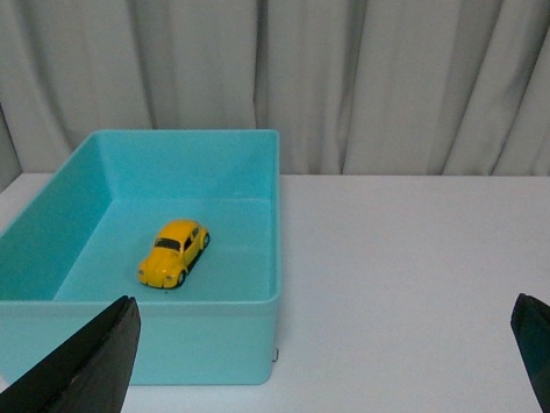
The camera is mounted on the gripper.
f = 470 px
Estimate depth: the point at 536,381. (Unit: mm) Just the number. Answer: 93
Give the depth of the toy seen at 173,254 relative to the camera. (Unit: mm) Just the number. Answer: 458
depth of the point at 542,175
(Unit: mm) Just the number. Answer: 682
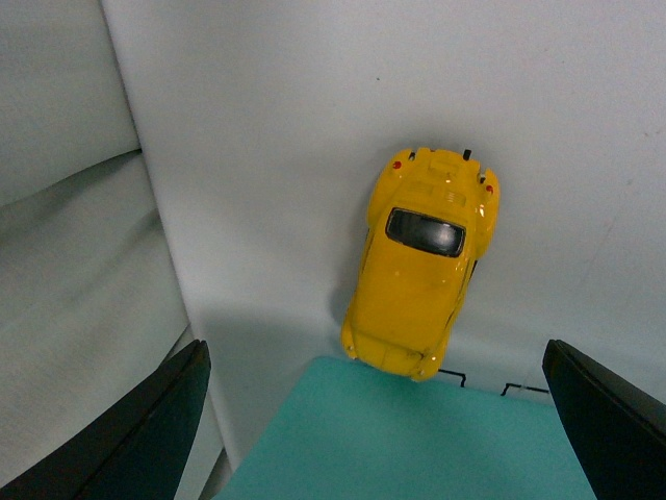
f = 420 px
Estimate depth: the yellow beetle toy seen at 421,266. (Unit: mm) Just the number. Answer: 141
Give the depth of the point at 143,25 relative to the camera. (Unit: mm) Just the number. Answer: 167
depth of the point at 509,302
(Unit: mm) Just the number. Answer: 180
